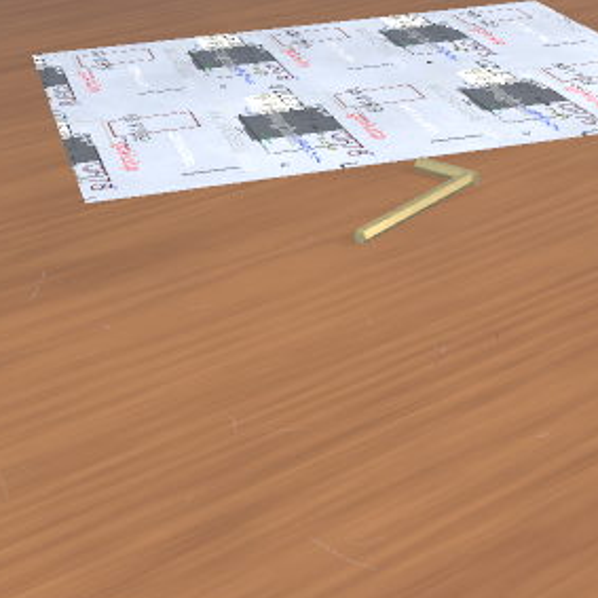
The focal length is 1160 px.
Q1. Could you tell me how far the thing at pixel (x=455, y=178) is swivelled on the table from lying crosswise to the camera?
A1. 49 degrees

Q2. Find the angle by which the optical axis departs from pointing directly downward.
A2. 62 degrees

